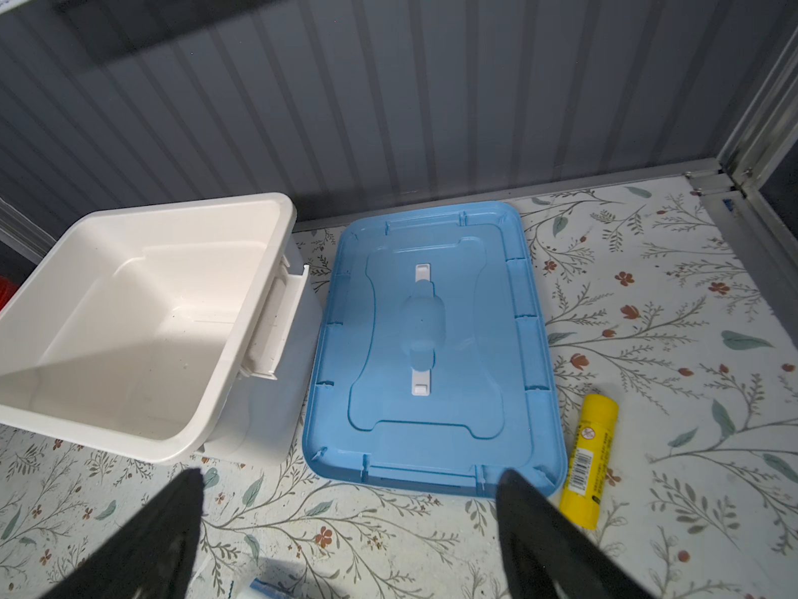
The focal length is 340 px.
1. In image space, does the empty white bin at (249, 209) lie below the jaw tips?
Nope.
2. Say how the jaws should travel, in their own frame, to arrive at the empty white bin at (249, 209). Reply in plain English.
9.8 centimeters to the left, 0.4 centimeters up and 28.8 centimeters forward, gripper frame.
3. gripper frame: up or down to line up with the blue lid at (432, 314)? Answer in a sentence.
In the gripper's own frame, pointing straight at the blue lid at (432, 314) requires the gripper to move down.
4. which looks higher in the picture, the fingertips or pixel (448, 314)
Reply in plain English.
Pixel (448, 314) is higher in the picture.
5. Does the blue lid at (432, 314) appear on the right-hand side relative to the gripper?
yep
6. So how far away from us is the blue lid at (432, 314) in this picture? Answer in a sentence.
I'd say 40.0 centimeters.
